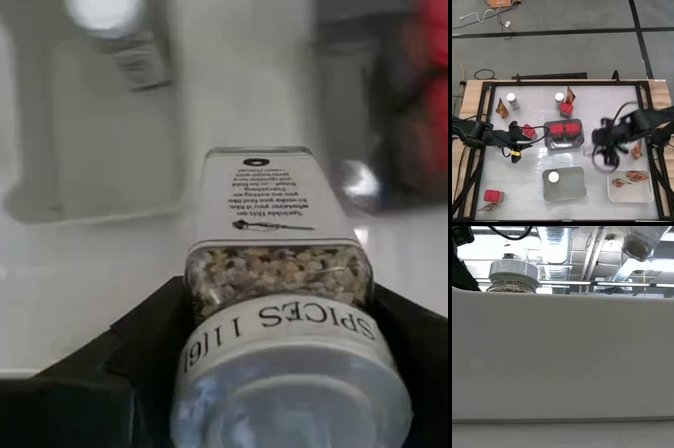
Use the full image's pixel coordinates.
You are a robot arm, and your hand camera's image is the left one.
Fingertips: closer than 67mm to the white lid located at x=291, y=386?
Yes.
